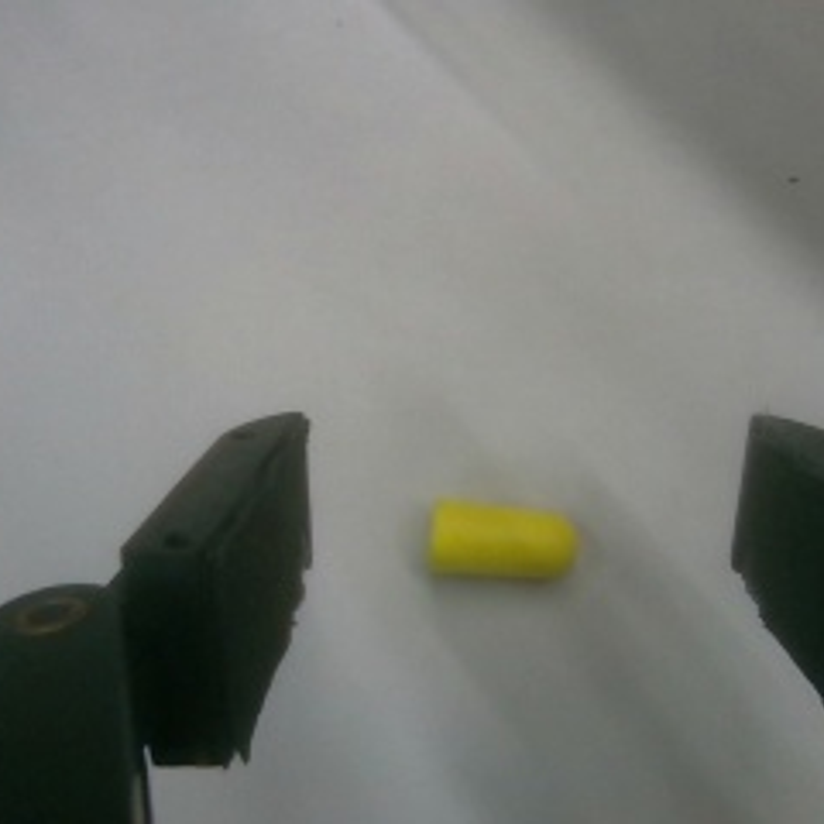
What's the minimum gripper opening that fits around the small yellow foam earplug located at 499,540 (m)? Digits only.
0.011
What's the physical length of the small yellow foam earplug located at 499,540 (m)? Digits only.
0.024
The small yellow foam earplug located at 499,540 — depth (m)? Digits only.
0.121
